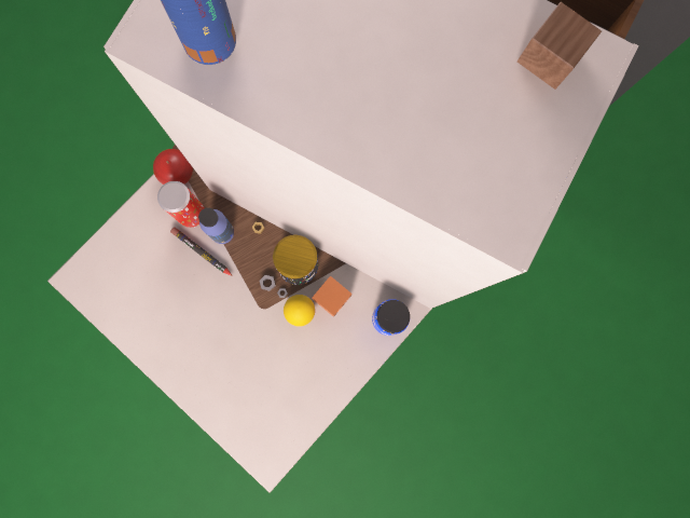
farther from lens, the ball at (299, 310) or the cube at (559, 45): the ball
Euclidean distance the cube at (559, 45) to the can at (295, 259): 0.56 m
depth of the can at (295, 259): 1.01 m
